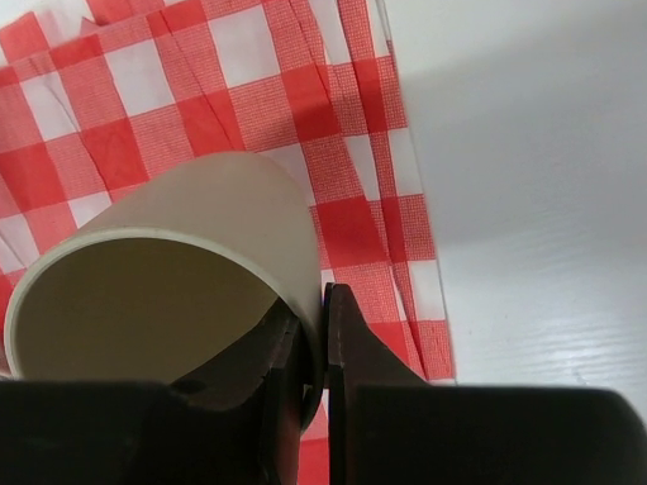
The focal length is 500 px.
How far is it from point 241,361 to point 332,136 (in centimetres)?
16.4

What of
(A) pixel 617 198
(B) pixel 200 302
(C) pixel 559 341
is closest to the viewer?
(B) pixel 200 302

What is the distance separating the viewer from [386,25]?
217 millimetres

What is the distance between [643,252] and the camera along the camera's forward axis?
0.725 feet

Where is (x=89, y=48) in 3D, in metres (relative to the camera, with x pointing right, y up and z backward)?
(-0.115, 0.095, -0.243)

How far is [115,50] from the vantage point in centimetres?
24.0

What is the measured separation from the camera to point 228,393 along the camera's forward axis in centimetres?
7.2

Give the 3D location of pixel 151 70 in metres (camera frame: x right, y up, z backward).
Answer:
(-0.083, 0.083, -0.240)

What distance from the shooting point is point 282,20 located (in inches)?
8.77

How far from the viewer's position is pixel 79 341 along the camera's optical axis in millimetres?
145

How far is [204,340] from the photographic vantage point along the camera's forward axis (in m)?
0.177

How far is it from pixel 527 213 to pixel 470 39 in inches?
3.24

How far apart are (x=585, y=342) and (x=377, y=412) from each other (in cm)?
24.3

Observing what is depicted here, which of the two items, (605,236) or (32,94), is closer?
(605,236)

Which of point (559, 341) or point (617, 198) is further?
point (559, 341)

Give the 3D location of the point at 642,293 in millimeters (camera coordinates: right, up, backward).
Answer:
(149, -24, -226)

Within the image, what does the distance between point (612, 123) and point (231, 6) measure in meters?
0.178

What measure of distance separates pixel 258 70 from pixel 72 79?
3.81 inches

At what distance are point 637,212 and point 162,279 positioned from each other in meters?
0.204

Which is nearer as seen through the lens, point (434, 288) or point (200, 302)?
point (200, 302)

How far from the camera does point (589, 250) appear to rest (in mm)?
226

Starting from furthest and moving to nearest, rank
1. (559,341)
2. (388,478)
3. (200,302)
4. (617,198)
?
1. (559,341)
2. (617,198)
3. (200,302)
4. (388,478)

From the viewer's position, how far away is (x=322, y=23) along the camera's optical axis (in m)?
0.220
